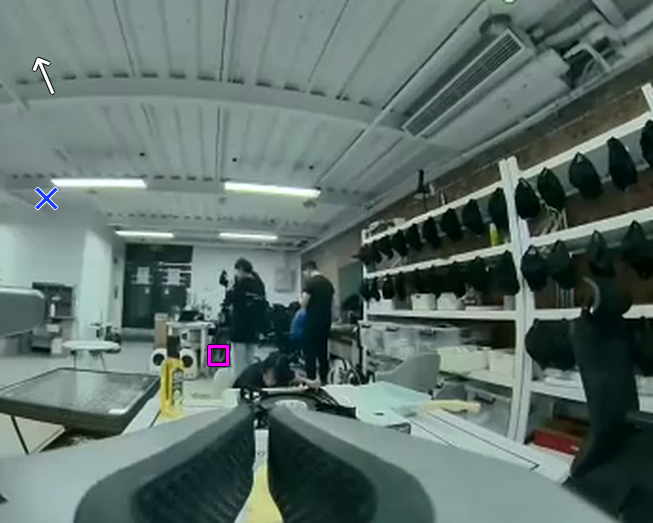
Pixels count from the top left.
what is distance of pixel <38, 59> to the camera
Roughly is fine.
128 cm.
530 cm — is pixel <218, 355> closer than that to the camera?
Yes.
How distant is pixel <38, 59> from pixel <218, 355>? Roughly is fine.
403 cm.
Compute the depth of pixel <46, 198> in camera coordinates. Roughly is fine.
335 cm.
